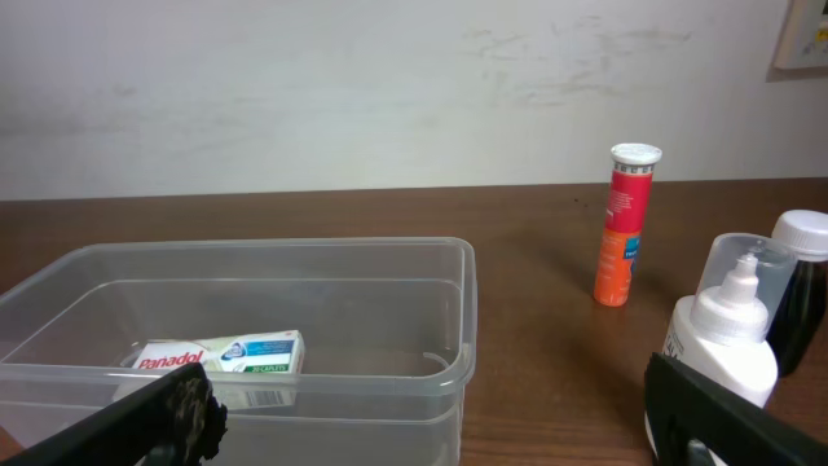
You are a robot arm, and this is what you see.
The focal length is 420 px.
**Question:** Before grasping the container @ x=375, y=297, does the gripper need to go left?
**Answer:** yes

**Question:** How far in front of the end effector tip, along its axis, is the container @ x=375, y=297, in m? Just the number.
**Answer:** 0.199

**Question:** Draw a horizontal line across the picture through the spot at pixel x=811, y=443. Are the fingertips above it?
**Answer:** yes

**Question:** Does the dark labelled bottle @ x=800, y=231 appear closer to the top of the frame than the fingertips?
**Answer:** yes

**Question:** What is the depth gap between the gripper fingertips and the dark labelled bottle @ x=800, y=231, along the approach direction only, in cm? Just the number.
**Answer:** 15.3

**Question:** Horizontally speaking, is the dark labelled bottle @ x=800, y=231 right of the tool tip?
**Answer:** yes

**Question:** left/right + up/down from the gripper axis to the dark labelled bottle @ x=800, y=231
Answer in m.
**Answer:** right 0.228 / down 0.030

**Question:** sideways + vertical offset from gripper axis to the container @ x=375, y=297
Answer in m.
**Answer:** left 0.028 / down 0.107

